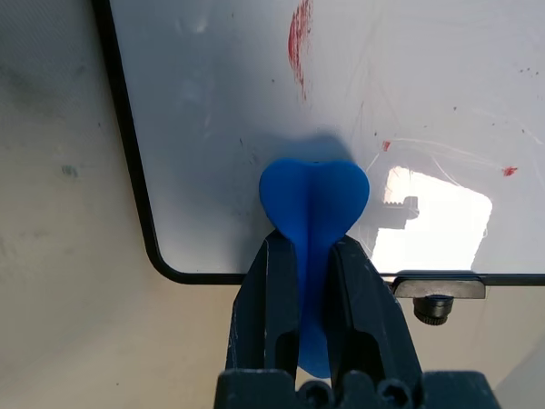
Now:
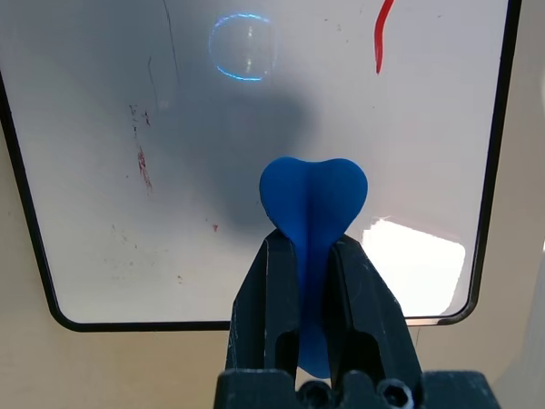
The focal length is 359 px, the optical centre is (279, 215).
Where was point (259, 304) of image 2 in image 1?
on the gripper
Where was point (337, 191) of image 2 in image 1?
moved
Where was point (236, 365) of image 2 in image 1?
on the gripper
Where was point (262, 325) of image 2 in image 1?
on the gripper
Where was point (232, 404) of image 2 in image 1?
on the gripper
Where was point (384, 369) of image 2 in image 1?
on the gripper
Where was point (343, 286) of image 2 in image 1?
on the gripper
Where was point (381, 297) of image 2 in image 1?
on the gripper
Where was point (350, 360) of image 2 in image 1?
on the gripper
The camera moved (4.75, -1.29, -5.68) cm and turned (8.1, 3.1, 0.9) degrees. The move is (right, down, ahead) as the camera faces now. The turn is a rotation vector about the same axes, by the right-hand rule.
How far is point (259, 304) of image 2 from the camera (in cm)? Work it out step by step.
In image 1: it moves with the camera, so can't triangulate
Depth ≈ 8.4 cm
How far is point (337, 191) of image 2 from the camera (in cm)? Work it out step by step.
In image 1: it moved, so can't triangulate
Depth ≈ 10.7 cm
